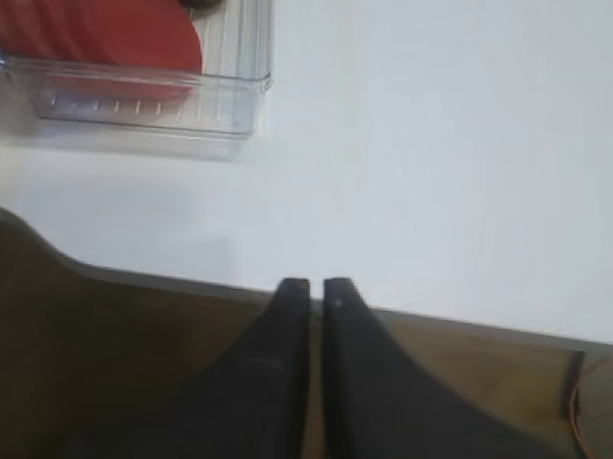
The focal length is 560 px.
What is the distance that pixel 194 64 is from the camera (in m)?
0.317

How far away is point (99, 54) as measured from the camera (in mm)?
275

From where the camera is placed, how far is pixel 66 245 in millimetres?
276

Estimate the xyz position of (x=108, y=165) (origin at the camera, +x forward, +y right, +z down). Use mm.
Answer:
(300, -105, -34)

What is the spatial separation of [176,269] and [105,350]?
742 mm

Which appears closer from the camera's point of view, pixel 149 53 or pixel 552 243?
pixel 149 53

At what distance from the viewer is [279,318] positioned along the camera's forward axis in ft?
0.323

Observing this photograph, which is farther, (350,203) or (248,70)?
(248,70)

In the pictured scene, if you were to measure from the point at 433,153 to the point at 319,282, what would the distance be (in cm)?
11.3

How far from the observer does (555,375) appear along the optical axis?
3.612ft

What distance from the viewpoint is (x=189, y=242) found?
286mm

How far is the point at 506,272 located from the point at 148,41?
0.745 feet

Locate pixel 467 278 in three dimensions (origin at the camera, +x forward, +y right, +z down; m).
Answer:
(0.300, 0.086, 0.026)

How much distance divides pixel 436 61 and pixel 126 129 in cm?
20.7

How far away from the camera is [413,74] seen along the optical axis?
1.204 feet

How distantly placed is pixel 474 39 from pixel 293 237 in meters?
0.210

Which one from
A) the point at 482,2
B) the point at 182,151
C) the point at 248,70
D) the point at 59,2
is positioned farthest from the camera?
the point at 482,2

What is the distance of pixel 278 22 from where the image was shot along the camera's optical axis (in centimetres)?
37.1

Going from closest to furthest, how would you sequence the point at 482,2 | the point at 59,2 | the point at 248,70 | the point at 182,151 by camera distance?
the point at 59,2
the point at 182,151
the point at 248,70
the point at 482,2

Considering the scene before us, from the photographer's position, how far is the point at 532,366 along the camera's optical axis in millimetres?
1102

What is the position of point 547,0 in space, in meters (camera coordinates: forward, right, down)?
(0.427, 0.187, -0.178)

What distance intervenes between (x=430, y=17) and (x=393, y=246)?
19.1 cm

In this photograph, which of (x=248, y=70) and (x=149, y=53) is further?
(x=248, y=70)
